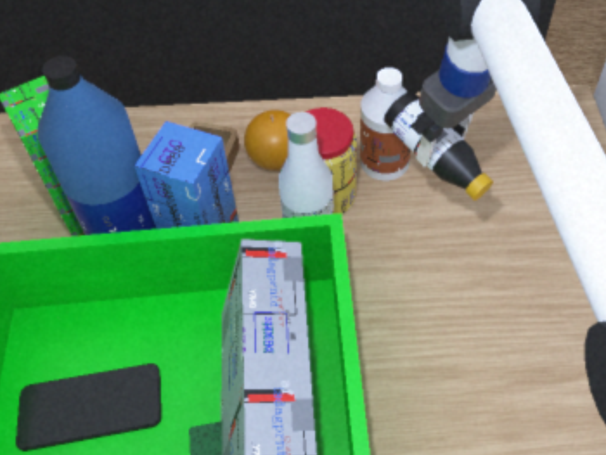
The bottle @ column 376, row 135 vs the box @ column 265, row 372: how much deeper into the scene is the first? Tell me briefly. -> Looks like 248 mm.
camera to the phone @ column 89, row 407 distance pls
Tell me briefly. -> Looks like 844 mm.
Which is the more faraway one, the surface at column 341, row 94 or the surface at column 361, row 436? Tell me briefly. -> The surface at column 341, row 94, by depth.
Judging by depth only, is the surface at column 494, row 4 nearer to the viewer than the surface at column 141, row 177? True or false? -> true
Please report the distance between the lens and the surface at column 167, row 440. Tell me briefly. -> 827 mm, roughly.
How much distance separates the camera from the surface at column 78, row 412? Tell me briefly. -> 841 mm, roughly.
